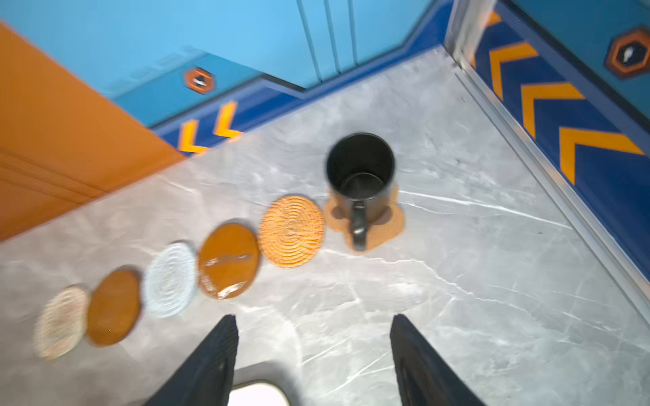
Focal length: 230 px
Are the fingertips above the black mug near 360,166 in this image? No
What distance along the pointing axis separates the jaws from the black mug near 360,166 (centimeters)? Approx. 24.0 cm
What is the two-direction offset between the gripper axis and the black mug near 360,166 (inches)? 2.5 in to the right, then 0.8 in down
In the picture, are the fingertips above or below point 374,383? Above
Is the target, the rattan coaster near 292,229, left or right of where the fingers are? Left
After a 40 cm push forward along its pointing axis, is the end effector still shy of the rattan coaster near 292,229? No
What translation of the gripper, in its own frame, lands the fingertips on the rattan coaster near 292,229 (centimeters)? 3.6 cm to the left, then 11.5 cm down, then 23.5 cm forward
